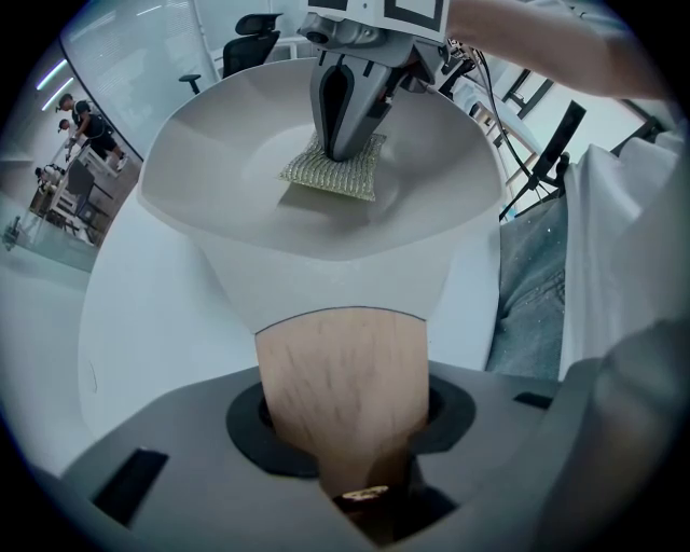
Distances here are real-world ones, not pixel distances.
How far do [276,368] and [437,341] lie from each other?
164mm

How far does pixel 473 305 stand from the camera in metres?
0.166

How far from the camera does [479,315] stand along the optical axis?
165 millimetres

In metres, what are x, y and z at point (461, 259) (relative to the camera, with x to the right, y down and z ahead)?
(0.138, -0.017, 0.172)

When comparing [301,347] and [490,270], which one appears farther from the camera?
[490,270]

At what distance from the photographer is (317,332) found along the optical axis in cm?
6.0

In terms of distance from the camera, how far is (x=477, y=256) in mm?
177

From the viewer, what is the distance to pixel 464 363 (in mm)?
155

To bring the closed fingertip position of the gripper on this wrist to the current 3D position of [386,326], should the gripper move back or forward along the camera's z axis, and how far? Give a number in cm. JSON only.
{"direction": "back", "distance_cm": 4.8}

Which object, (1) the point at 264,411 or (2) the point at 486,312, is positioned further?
(2) the point at 486,312

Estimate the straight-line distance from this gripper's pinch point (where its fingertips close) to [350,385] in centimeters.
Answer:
5.7

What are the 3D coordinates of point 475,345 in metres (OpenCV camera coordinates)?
(0.158, 0.089, 0.159)

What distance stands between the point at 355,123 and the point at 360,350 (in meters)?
0.163

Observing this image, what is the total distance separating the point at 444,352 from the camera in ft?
0.506

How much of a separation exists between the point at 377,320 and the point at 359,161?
0.526 feet

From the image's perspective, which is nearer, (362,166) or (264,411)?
(264,411)

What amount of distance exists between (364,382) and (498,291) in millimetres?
231

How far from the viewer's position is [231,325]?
0.132m

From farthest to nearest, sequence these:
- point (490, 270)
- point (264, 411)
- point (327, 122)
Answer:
point (490, 270), point (327, 122), point (264, 411)

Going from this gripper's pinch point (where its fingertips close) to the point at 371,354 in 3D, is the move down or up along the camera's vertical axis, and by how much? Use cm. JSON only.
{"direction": "up", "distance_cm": 2.2}

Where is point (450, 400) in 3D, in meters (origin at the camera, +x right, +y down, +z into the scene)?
(0.043, 0.053, 0.051)

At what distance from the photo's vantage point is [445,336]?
15.7cm

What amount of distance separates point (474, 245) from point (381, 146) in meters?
0.171

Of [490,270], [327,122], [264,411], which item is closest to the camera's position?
[264,411]

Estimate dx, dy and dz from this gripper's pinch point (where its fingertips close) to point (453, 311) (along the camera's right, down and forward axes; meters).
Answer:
(0.111, -0.011, 0.051)

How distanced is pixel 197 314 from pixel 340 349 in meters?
0.166

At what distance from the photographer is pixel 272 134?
170mm
